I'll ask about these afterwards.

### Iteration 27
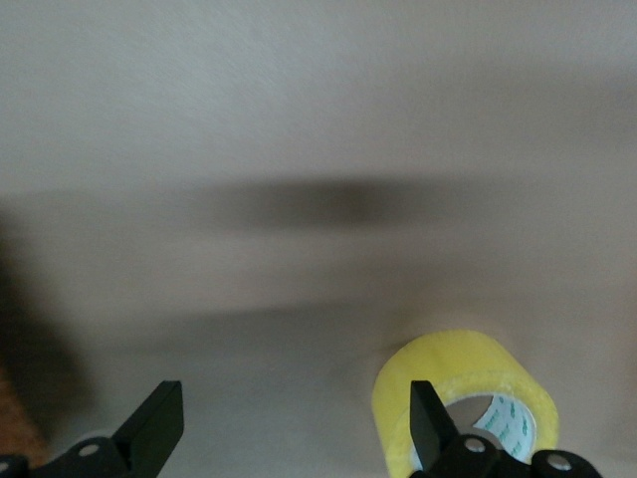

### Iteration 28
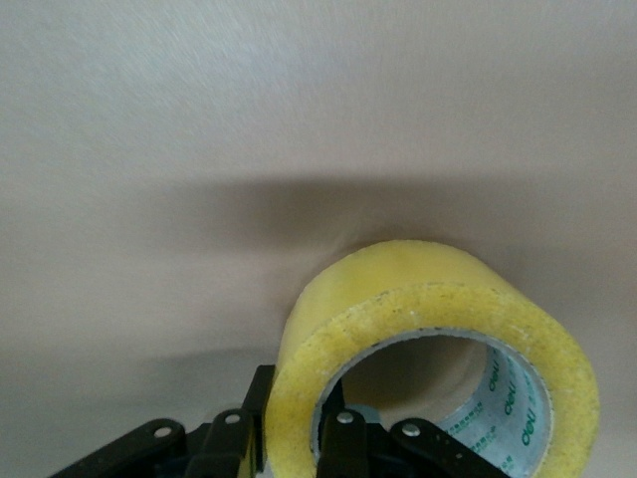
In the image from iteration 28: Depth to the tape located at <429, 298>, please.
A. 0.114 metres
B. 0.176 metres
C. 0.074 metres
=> A. 0.114 metres
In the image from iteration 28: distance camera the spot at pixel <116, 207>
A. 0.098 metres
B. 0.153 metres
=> B. 0.153 metres
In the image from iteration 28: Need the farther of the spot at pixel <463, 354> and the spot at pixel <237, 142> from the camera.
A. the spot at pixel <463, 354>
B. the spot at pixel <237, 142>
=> A. the spot at pixel <463, 354>
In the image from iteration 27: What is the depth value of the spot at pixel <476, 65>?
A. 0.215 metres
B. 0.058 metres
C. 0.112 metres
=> A. 0.215 metres
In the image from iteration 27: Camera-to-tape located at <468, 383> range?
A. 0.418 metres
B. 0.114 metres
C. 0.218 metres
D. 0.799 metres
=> C. 0.218 metres
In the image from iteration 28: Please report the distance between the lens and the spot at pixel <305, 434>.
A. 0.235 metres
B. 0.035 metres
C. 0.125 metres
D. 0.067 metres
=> C. 0.125 metres
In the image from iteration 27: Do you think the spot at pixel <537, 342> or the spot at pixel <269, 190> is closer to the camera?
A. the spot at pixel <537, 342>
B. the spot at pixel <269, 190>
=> B. the spot at pixel <269, 190>
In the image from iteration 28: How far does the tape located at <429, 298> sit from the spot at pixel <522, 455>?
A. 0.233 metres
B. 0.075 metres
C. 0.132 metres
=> B. 0.075 metres
